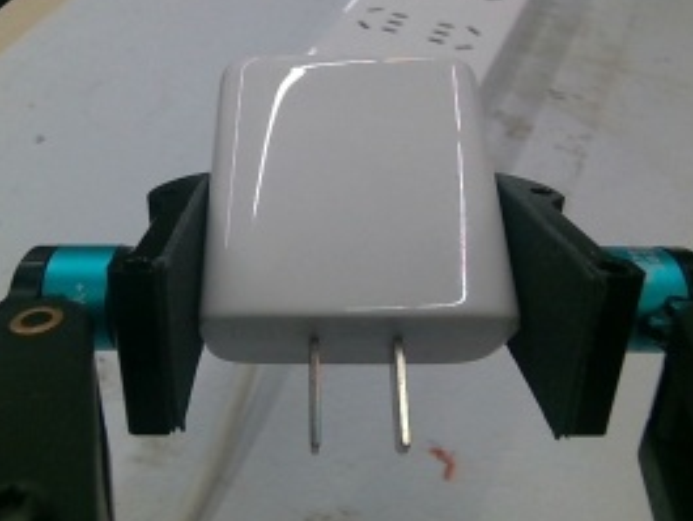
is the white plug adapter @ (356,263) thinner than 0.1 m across yes
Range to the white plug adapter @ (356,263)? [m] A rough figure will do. 0.09 m
